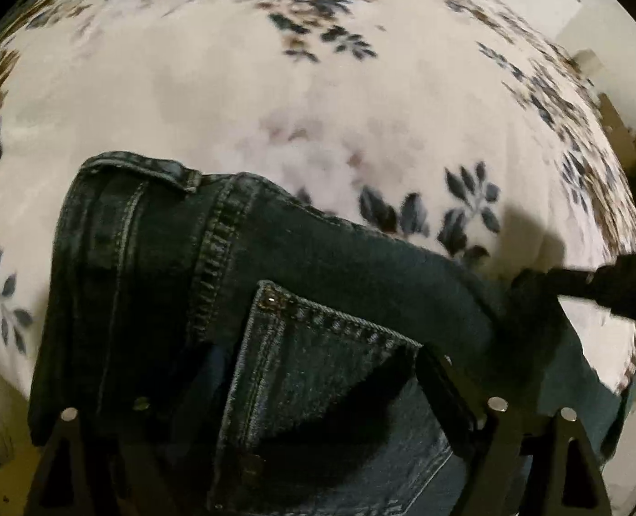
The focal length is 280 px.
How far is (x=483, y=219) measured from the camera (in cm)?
17.3

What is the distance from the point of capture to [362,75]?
16.3 centimetres

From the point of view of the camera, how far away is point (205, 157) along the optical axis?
0.141m

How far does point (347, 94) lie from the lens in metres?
0.159

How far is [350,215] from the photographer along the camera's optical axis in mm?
153

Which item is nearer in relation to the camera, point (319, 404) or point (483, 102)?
point (319, 404)

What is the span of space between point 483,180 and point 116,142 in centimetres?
25.1

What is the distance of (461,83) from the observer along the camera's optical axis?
0.190 m

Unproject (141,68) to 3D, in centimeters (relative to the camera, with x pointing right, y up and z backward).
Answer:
(-12.2, 13.4, -13.2)

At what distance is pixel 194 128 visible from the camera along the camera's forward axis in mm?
140

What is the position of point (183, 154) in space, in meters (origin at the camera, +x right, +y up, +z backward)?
(-0.076, 0.059, -0.139)

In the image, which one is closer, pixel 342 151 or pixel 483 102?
pixel 342 151

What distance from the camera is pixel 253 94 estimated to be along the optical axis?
5.76 inches

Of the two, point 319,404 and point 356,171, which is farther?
point 356,171

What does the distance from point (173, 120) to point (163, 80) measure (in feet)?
0.121

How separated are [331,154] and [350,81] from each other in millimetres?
61

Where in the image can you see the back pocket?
(328, 396)

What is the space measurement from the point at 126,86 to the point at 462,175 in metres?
0.242
